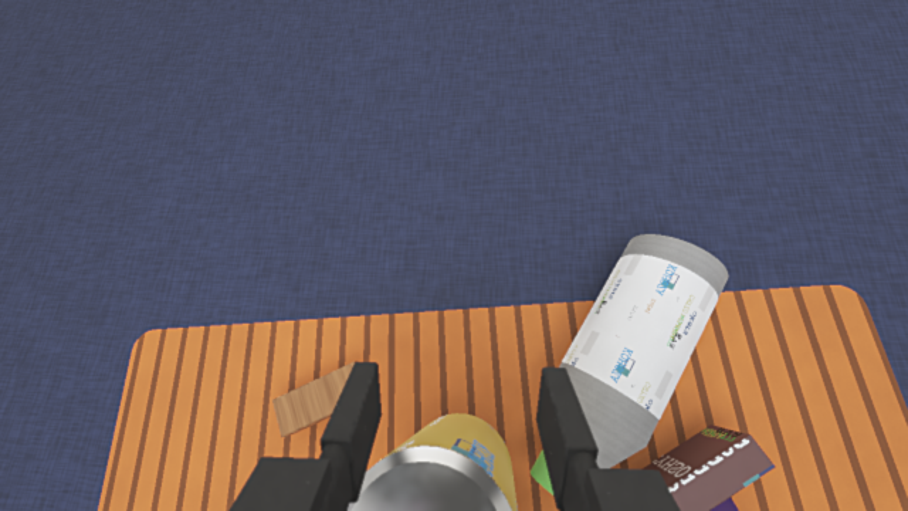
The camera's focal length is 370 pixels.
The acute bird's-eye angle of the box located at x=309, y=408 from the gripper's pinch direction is 26 deg.
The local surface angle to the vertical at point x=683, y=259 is 83 deg.
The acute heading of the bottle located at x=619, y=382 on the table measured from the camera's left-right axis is 57 deg.
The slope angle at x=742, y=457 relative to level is 0 deg.
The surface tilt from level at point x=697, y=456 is 90 deg.
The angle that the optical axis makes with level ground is 71 deg.
